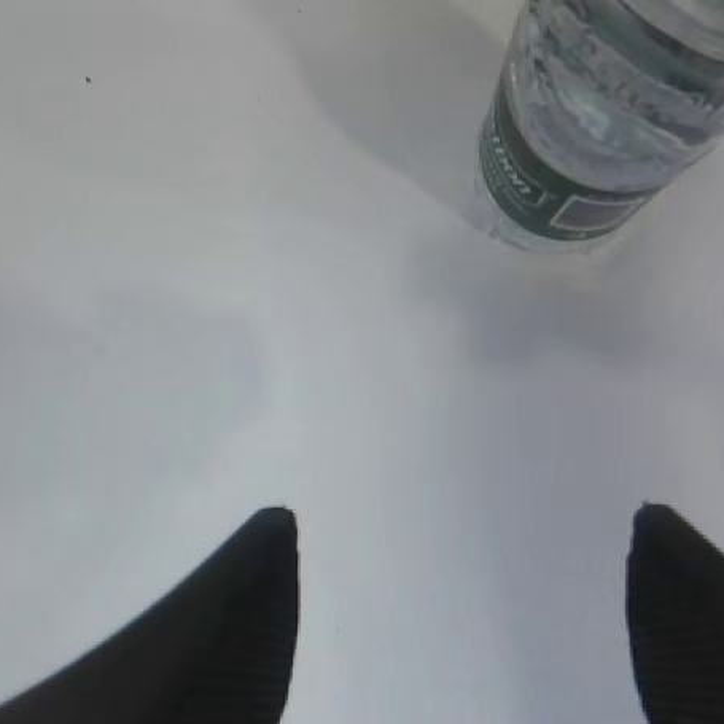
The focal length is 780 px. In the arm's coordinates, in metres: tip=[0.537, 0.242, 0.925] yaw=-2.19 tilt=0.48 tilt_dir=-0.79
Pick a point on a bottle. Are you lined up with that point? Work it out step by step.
Bottle: pixel (619, 91)
Where the gripper would land: (417, 494)
Offset right in the image: about 0.035 m
Offset up in the image: about 0.090 m
Image right, in the arm's axes = (cos(yaw), sin(yaw)) = (cos(-2.19), sin(-2.19)) = (-0.580, -0.814)
Image up, in the arm's axes = (-sin(yaw), cos(yaw)) = (0.814, -0.580)
Move = offset right * image right + offset up * image up = 0.035 * (-0.580, -0.814) + 0.090 * (0.814, -0.580) = (0.053, -0.081) m
Target = tip + move = (0.537, 0.242) + (0.053, -0.081) = (0.590, 0.161) m
Length of the move = sqrt(0.053^2 + (-0.081)^2) = 0.097 m
Lined up (within 0.02 m)? 0.097 >= 0.02, so no
